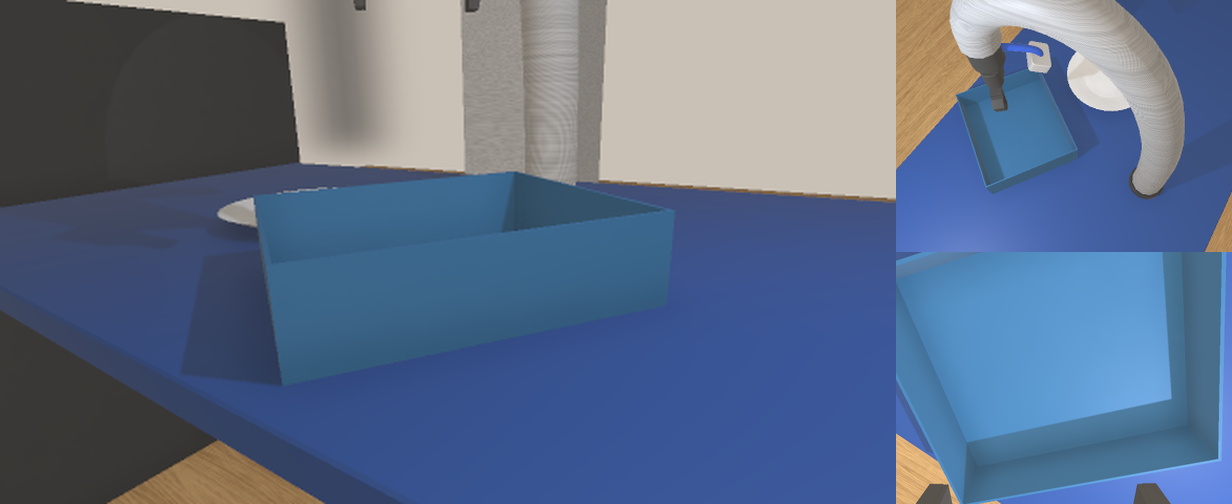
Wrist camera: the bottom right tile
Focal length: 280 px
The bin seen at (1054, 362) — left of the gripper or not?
no
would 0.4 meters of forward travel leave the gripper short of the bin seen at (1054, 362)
no
